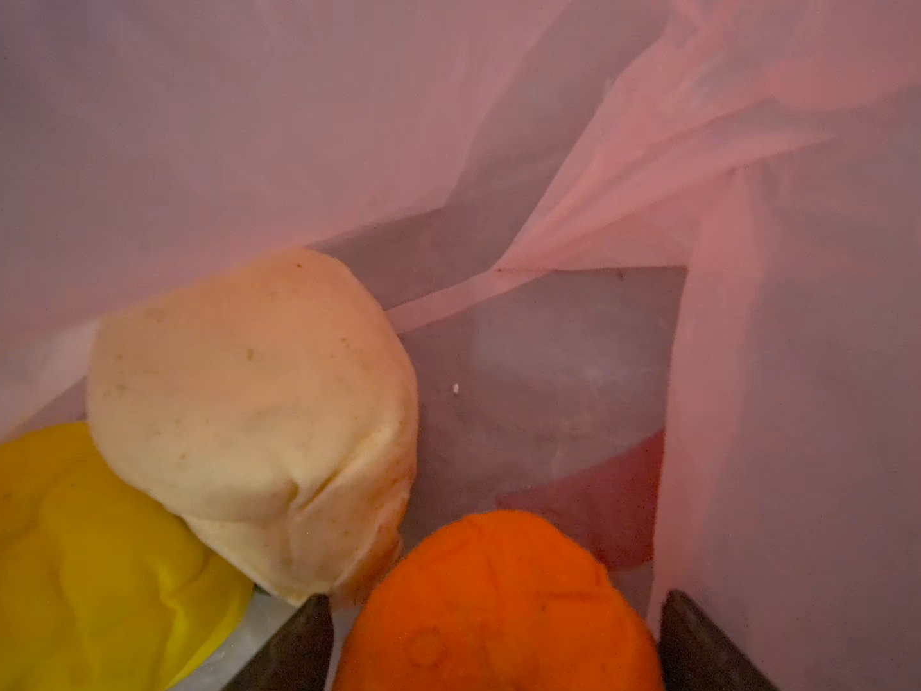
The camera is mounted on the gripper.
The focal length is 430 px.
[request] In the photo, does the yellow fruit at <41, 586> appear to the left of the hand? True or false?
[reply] True
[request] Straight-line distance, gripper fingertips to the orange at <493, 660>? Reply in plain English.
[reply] Straight-line range from the fingertips to the orange at <493, 660>: 1.7 cm.
